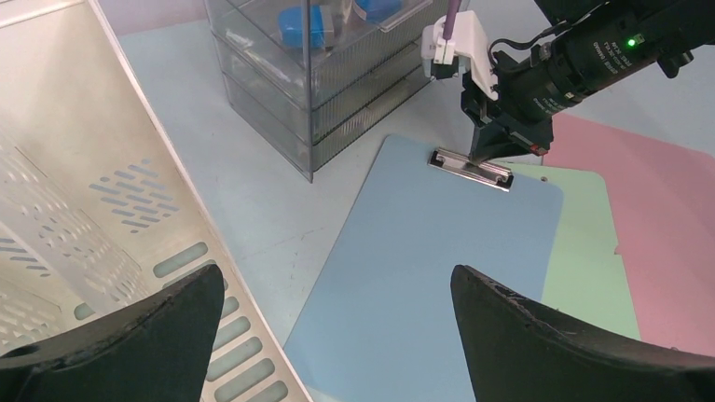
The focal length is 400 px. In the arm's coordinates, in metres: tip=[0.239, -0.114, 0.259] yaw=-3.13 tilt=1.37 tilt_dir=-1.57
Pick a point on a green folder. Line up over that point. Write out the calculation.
Green folder: pixel (587, 291)
Spot straight below the gripper: (325, 372)
Offset right in the picture ~ 0.271 m
Offset up in the picture ~ 0.076 m
Picture right, in the arm's axes = (cos(yaw), sin(yaw)) = (cos(-3.13), sin(-3.13)) = (-1.000, -0.012)
Picture up, in the arm's axes = (-sin(yaw), cos(yaw)) = (0.012, -1.000)
Move = offset right * picture right + offset up * picture up = 0.271 * (-1.000, -0.012) + 0.076 * (0.012, -1.000) = (-0.270, -0.079) m
Target = tip + move = (0.239, -0.114) + (-0.270, -0.079) = (-0.031, -0.193) m
Distance to move = sqrt((-0.270)**2 + (-0.079)**2) = 0.281 m
Lined up before the move (within 0.02 m)? 0.281 >= 0.02, so no
